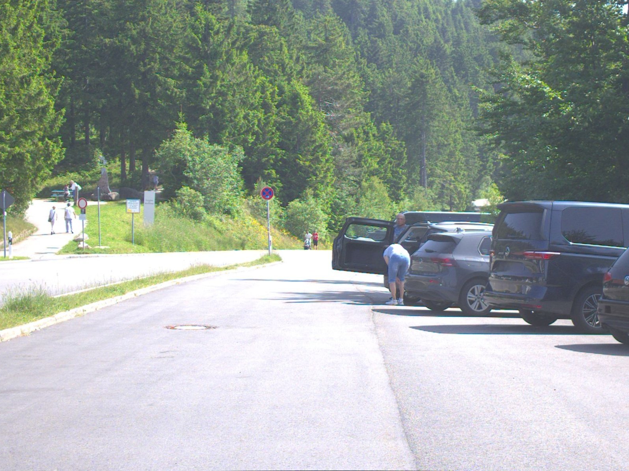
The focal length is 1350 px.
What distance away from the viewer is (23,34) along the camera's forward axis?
68661mm

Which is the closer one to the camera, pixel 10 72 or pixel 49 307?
pixel 49 307

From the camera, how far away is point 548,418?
1038cm

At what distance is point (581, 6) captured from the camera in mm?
31489

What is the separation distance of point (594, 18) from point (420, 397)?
68.9 feet

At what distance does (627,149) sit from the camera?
1153 inches

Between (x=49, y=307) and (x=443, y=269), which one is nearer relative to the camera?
(x=49, y=307)

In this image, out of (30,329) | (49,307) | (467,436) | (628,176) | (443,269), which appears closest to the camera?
(467,436)

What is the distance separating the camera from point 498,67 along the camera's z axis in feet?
133

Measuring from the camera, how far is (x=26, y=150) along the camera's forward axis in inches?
2674

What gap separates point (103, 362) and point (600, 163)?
18.0 meters

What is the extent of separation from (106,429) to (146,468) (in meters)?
1.54

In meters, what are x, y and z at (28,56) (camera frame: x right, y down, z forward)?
(-14.35, -8.94, 67.64)

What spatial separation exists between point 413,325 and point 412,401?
8855mm

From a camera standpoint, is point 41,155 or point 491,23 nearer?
point 491,23

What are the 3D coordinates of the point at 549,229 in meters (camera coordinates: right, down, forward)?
(3.32, -0.08, 19.01)

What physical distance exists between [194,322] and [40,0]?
54.9 metres

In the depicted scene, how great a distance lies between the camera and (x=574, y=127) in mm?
28162

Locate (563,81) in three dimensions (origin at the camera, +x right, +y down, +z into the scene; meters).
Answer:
(5.83, -3.60, 31.46)

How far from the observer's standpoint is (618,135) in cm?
2822

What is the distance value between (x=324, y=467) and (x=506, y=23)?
3274 centimetres

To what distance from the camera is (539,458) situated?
339 inches

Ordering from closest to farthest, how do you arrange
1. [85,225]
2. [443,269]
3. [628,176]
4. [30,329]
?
[30,329]
[443,269]
[628,176]
[85,225]
